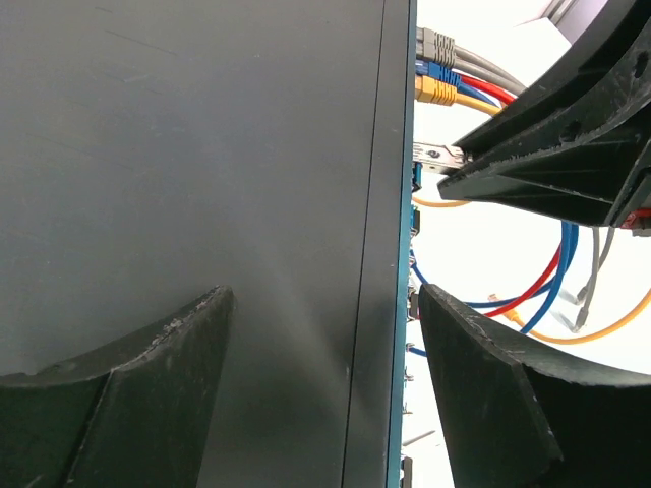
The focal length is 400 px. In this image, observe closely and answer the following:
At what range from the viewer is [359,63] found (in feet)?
0.693

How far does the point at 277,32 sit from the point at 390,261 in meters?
0.138

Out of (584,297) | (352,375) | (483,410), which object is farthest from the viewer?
(584,297)

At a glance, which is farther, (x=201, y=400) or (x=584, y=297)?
(x=584, y=297)

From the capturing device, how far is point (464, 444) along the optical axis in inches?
3.99

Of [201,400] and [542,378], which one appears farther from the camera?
[201,400]

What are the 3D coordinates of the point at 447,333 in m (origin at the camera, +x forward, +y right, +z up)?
(0.116, 0.034, -0.025)

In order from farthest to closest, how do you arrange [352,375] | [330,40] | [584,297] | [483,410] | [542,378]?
[584,297] → [330,40] → [352,375] → [483,410] → [542,378]

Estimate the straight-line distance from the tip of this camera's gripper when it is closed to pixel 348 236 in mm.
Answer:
33

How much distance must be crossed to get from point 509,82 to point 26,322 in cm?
29.1

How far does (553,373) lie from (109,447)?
0.078 m

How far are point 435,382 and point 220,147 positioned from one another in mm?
130

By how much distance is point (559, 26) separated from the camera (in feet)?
2.479

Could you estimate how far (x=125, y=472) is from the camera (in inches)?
2.99

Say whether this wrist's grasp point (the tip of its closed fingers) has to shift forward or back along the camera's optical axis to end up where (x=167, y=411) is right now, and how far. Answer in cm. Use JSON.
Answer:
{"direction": "back", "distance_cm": 5.8}

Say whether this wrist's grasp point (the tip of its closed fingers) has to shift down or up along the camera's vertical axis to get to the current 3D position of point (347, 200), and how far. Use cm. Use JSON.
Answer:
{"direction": "up", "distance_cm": 3.8}

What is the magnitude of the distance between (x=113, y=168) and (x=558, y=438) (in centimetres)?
17.4

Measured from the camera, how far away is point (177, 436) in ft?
0.321

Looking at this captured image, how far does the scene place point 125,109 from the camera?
176mm

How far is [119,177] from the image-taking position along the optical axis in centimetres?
16.4

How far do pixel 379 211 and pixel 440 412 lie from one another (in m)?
0.087

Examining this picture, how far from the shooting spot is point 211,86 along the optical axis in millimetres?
188

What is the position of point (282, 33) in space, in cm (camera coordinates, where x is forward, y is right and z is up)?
(21.0, -2.5, 11.4)

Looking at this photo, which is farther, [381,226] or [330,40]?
[330,40]

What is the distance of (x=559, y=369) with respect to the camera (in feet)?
0.232

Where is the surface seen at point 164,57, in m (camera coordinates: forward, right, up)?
(0.190, -0.080, 0.092)

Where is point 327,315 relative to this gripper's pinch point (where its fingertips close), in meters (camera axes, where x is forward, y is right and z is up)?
(0.007, 0.001, -0.009)
